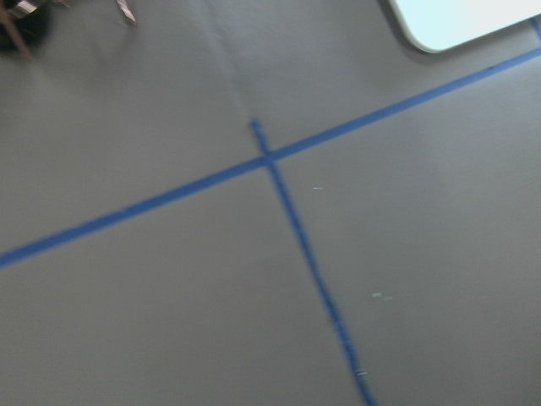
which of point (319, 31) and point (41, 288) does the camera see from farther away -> point (319, 31)
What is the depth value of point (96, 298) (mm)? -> ~300 mm
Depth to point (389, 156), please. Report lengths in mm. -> ~401 mm
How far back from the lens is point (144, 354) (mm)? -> ~303 mm
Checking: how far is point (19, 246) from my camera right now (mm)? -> ~291 mm
